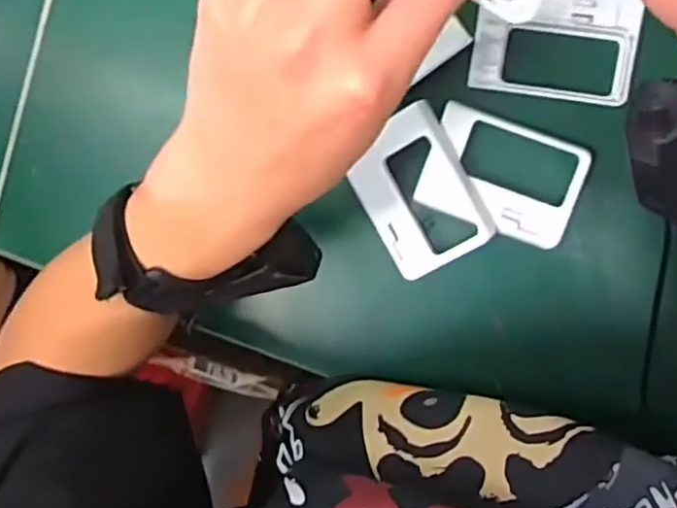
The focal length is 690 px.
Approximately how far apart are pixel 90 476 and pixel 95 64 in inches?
11.92

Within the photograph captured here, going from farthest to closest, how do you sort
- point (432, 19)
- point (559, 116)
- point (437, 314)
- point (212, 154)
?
point (437, 314) → point (559, 116) → point (212, 154) → point (432, 19)

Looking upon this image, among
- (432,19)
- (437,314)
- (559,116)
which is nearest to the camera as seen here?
(432,19)

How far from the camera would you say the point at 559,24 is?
41.4 cm

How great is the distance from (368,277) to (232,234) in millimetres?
208

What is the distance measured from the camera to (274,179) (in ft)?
0.84

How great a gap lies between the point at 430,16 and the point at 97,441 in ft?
0.83

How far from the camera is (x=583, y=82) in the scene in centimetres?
41.6

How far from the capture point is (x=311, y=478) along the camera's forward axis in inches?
11.94

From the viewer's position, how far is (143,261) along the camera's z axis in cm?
30.3

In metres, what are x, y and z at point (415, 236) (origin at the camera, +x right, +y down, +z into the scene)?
(0.048, -0.011, 0.433)

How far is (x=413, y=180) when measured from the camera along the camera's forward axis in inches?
17.02

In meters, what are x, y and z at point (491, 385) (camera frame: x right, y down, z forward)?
(0.101, 0.086, 0.446)

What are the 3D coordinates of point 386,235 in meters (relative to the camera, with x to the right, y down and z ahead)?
(0.030, -0.012, 0.437)

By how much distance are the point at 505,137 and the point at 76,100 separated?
0.990ft

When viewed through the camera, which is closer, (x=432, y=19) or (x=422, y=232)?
(x=432, y=19)

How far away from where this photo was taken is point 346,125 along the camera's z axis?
8.85 inches

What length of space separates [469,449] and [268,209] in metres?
0.17

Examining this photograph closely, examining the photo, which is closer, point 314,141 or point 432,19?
point 432,19

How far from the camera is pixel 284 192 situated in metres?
0.26

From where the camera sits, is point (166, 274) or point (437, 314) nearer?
point (166, 274)

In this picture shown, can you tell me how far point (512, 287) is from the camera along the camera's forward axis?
1.448 ft

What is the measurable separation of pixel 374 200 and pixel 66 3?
251 mm
